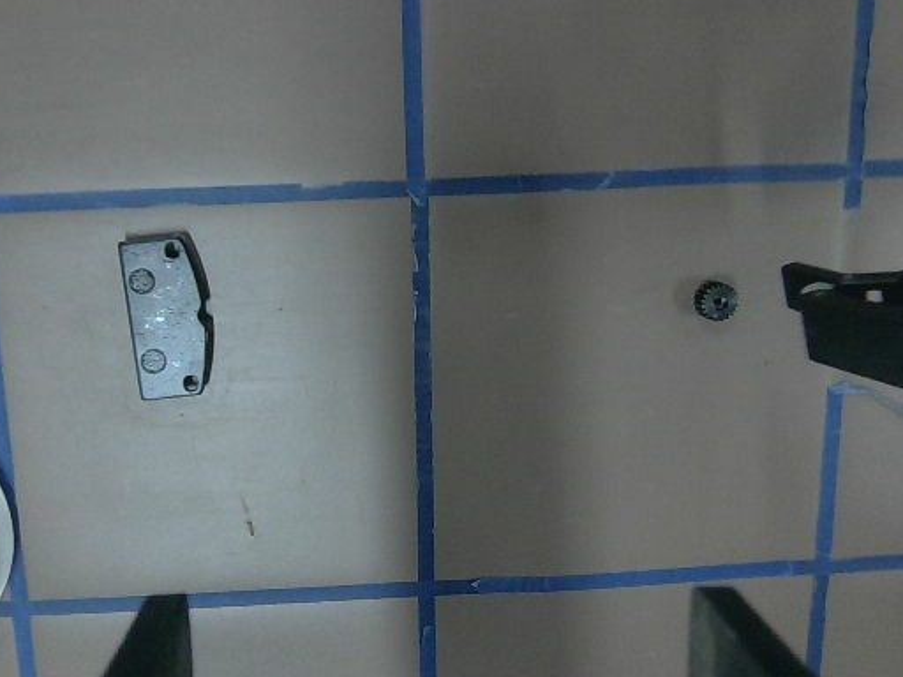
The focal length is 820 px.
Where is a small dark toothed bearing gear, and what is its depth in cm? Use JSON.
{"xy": [716, 300], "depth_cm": 46.3}
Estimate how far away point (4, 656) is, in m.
0.494
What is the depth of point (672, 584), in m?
0.500
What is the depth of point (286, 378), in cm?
46.5
